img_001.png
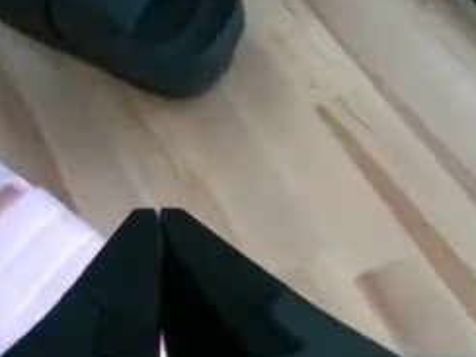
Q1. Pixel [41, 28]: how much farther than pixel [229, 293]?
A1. 399 mm.

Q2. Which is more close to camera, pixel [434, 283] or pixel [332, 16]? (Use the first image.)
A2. Pixel [434, 283].

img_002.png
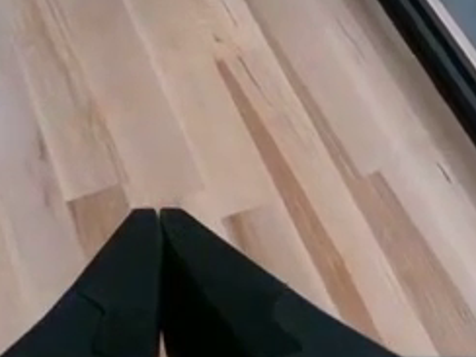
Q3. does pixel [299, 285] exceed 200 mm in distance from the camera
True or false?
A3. True.

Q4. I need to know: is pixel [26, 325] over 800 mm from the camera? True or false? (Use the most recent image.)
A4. False.

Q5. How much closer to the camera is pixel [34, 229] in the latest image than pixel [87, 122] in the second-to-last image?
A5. 75 mm.

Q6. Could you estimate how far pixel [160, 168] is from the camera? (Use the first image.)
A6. 455 mm.

